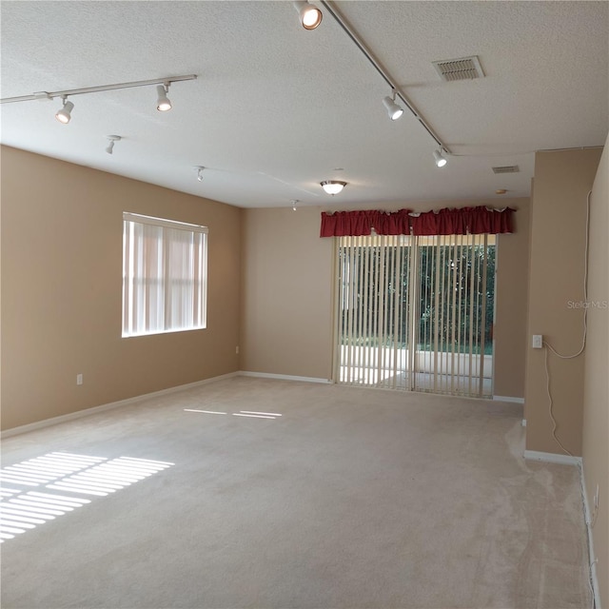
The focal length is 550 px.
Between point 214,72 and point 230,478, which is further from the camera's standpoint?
point 230,478

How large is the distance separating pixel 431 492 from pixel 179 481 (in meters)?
1.81

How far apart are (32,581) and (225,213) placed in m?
6.29

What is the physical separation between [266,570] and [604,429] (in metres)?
1.74

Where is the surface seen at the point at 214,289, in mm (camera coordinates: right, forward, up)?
(-1332, 8133, 218)

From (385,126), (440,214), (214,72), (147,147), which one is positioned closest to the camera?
(214,72)

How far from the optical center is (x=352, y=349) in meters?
8.03

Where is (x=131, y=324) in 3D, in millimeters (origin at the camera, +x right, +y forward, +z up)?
(-2067, 6570, -245)

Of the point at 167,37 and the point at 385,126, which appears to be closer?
the point at 167,37

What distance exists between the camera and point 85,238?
577cm

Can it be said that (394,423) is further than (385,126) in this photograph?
Yes

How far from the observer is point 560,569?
2838mm

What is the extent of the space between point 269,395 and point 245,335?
1.77 m

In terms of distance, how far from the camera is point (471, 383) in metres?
7.32

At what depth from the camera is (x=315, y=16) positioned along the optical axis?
222 centimetres

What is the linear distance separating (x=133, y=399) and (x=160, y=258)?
178 centimetres

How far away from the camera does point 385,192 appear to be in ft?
22.9

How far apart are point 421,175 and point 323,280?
8.93 ft

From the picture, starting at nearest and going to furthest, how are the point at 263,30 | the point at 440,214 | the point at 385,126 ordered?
the point at 263,30 → the point at 385,126 → the point at 440,214

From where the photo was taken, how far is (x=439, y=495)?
3803mm

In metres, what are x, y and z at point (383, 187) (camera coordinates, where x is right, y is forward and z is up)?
(0.95, 6.63, 1.41)

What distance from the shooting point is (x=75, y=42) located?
278cm

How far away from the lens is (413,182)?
20.4 feet
